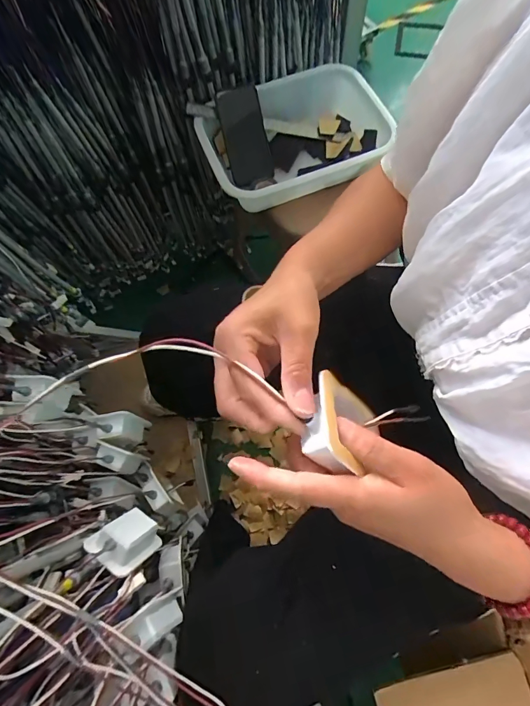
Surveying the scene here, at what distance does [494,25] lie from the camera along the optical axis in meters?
0.22

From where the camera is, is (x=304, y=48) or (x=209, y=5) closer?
(x=209, y=5)

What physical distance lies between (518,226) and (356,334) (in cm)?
32.8

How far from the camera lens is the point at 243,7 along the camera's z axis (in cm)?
61.2

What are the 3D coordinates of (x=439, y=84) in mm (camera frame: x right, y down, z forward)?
(123, -189, 253)

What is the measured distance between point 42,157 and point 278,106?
44.8cm

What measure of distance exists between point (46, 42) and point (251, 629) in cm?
90.9

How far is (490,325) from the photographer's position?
0.25 metres

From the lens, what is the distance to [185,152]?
30.85 inches

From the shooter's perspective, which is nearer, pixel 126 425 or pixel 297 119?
pixel 126 425

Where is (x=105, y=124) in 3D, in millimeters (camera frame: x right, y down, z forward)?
(-306, -437, 695)

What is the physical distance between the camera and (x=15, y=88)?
557 mm

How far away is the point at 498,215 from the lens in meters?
0.22

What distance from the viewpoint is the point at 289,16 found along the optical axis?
2.037 ft

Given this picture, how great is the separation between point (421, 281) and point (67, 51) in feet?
2.25

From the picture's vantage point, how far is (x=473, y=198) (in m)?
0.23

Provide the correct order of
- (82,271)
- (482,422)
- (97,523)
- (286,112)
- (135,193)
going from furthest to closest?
(82,271)
(135,193)
(286,112)
(97,523)
(482,422)

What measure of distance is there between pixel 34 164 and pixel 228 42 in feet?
1.34

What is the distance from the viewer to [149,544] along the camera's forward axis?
0.45 m

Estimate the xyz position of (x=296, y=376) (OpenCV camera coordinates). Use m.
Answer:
(0.020, 0.015, 0.236)

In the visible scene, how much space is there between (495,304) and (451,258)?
44mm

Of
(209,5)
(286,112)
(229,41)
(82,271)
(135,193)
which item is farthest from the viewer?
(82,271)

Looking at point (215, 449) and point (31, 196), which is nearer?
point (31, 196)
